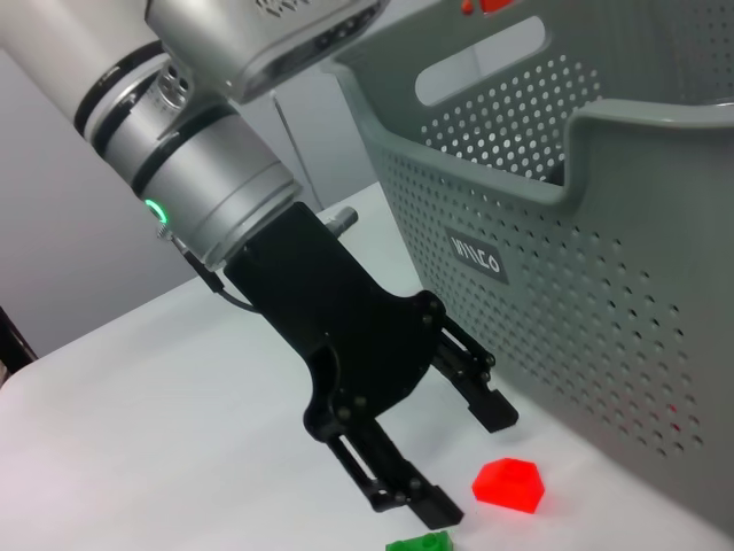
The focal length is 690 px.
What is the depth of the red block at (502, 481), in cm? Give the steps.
Real size ≈ 3.2 cm
Edge pixels: (478, 475), (544, 491)
Size in the image = √((544 − 478)² + (491 − 475)²) = 68 px
Distance = focal length × real size / size in the image = 690 × 3.2 / 68 = 32.5 cm
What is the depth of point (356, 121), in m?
0.411
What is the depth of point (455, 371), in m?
0.355
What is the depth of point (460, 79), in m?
0.817
